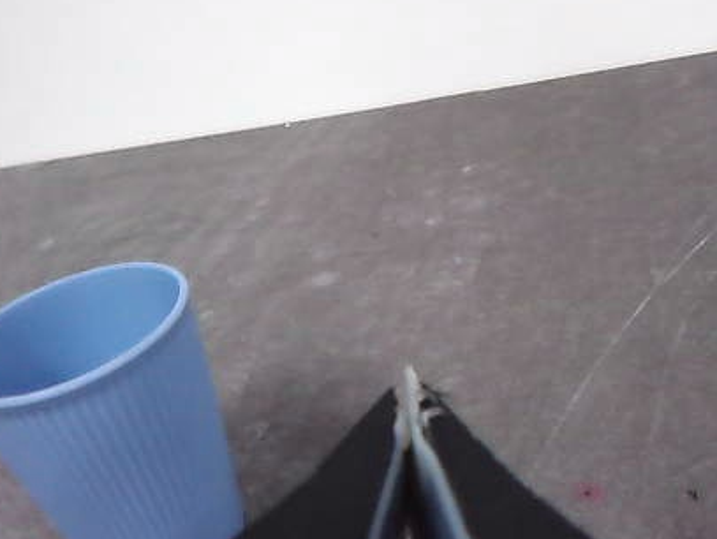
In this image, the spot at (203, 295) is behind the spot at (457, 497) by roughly 0.42 metres.
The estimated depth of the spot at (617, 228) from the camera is 0.45 metres.
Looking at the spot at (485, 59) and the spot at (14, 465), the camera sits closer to the spot at (14, 465).
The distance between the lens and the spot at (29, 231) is 0.69 metres.
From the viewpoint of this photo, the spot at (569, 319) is 0.39 metres away.
